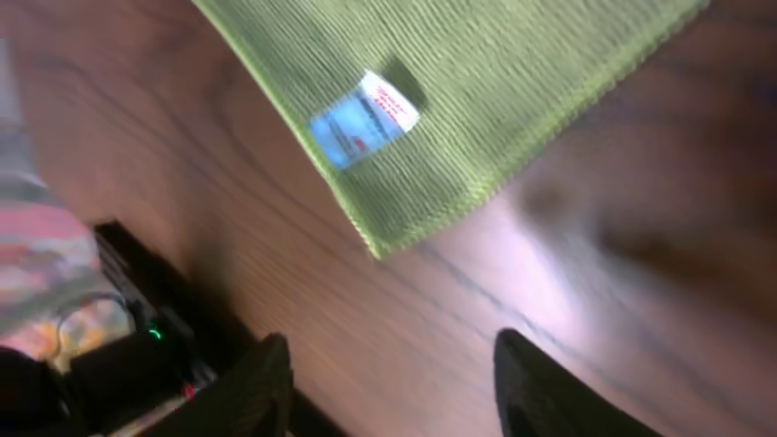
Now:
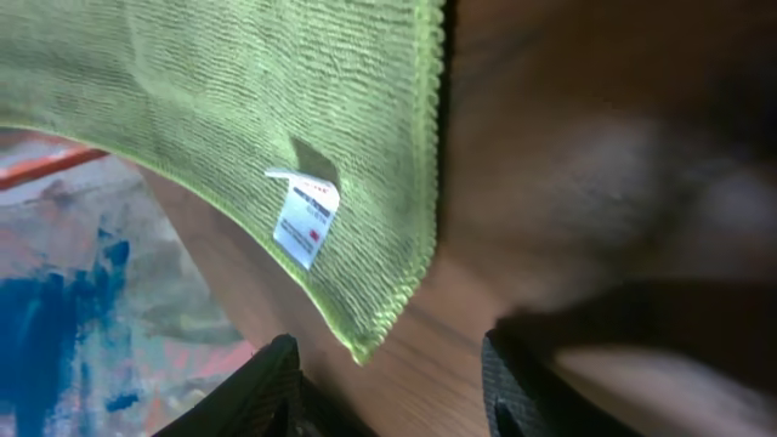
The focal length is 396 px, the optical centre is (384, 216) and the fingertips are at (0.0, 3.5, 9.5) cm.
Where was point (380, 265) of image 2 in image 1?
[424, 194]
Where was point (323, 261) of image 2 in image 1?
[361, 169]
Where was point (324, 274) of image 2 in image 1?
[358, 179]
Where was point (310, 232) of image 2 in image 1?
[357, 141]
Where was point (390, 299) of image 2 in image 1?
[426, 219]
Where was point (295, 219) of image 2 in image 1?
[346, 123]
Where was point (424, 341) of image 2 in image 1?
[402, 262]
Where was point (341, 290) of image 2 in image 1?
[373, 197]
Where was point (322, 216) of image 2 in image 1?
[378, 136]
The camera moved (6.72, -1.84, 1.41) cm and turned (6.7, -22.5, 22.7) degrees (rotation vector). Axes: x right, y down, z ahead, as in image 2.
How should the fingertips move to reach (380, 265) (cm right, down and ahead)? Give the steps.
Same point in image 1: (424, 194)
Lens distortion: small
Without the rotation = (424, 194) rotated by (-6.7, 22.5, -22.7) degrees = (588, 191)
Disparity in x = 588 - 380 = 208 px
Pixels from centre = 588 - 384 = 204 px
Depth = (focal length * move right - pixels from centre * move ahead) / disparity = (396 * 6.72 - 204 * 1.41) / 208 = (2661.12 - 287.64) / 208 = 2373.48 / 208 = 11.4 cm
Right of the camera = (x - centre x) * depth / focal length = (380 - 384) * 11.4 / 396 = -0.1 cm
Down from the camera = (y - centre y) * depth / focal length = (265 - 216) * 11.4 / 396 = 1.4 cm
From the fingertips = (right, down, depth) - fingertips = (-0.1, 1.4, 11.4) - (0.0, 3.5, 9.5) = (-0.1, -2.1, 1.9) cm
Between the fingers? no
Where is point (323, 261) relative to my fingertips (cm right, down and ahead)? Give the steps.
Same point in image 1: (361, 169)
Lens distortion: small
Without the rotation = (361, 169) rotated by (-6.7, 22.5, -22.7) degrees = (509, 195)
Disparity in x = 509 - 323 = 186 px
Pixels from centre = 509 - 384 = 125 px
Depth = (focal length * move right - pixels from centre * move ahead) / disparity = (396 * 6.72 - 125 * 1.41) / 186 = (2661.12 - 176.25) / 186 = 2484.87 / 186 = 13.4 cm
Right of the camera = (x - centre x) * depth / focal length = (323 - 384) * 13.4 / 396 = -2.1 cm
Down from the camera = (y - centre y) * depth / focal length = (261 - 216) * 13.4 / 396 = 1.5 cm
From the fingertips = (right, down, depth) - fingertips = (-2.1, 1.5, 13.4) - (0.0, 3.5, 9.5) = (-2.1, -2.0, 3.9) cm
Between the fingers? no
